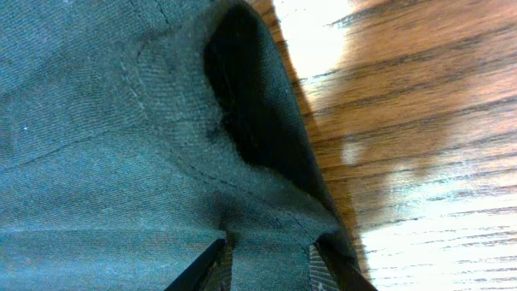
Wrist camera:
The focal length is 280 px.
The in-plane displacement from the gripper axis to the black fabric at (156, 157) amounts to 3.6 cm left and 3.3 cm up.
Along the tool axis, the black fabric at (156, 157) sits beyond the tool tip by 0.8 cm.
